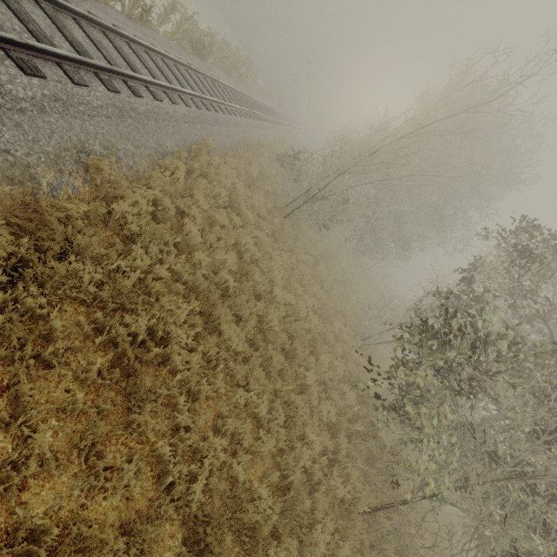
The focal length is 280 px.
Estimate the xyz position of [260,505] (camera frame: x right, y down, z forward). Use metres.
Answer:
(-0.28, 3.61, 4.43)

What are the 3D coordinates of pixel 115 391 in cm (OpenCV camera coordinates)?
(-231, 160, 395)

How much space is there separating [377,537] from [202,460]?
5925mm

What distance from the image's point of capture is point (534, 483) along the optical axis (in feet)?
20.2

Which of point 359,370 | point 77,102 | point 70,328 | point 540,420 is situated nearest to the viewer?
point 70,328

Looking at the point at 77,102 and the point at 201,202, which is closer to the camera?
the point at 77,102

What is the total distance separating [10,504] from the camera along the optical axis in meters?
2.61

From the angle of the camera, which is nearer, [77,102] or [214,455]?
[214,455]

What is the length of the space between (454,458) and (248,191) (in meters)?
10.6

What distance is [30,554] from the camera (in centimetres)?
253

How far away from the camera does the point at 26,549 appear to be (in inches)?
97.4

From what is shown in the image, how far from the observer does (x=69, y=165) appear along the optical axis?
4695 mm

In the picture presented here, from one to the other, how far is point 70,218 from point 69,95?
2520 mm

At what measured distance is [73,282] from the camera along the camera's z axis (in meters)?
3.71

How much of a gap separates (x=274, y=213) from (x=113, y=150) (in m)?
7.54

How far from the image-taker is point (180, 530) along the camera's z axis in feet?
12.3

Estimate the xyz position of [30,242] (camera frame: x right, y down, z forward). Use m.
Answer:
(-3.26, -0.48, 3.67)

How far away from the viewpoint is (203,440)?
4.67 m

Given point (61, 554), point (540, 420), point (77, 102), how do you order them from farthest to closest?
1. point (540, 420)
2. point (77, 102)
3. point (61, 554)

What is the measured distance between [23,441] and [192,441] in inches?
78.6

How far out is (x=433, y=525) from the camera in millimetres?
9742

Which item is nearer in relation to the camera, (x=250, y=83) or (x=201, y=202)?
(x=201, y=202)
